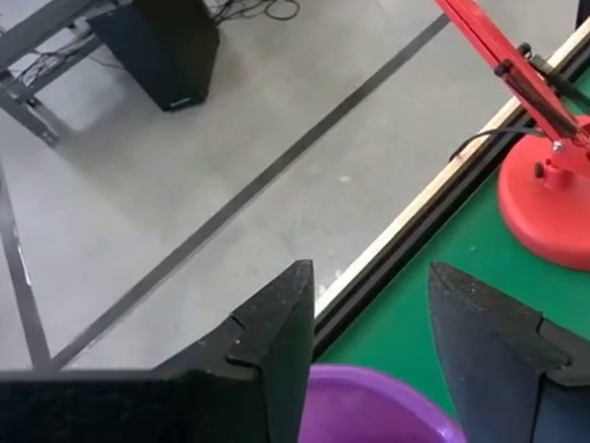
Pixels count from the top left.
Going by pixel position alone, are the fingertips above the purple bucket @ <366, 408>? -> Yes.
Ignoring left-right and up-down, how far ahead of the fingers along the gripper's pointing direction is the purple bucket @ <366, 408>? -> Roughly 0.088 meters ahead of the tips.
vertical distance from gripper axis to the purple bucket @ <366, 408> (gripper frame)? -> Roughly 0.130 meters down.
